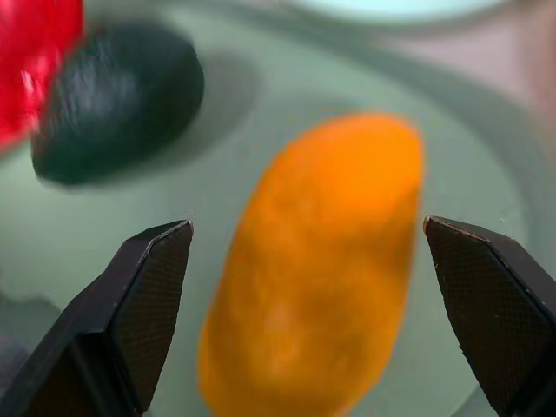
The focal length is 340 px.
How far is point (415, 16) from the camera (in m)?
0.174
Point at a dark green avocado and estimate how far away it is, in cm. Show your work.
Pixel: (124, 95)
Endpoints: (39, 131), (197, 61)
Span in the image = √((197 − 39)² + (131 − 61)²) = 173 px
Actual span ≈ 7.3 cm
Depth = focal length × actual span ÷ span in the image = 340 × 7.3 ÷ 173 = 14.3 cm
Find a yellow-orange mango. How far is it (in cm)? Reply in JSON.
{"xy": [301, 326], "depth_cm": 8.8}
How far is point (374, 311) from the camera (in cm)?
9.3
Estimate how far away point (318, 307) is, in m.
0.089
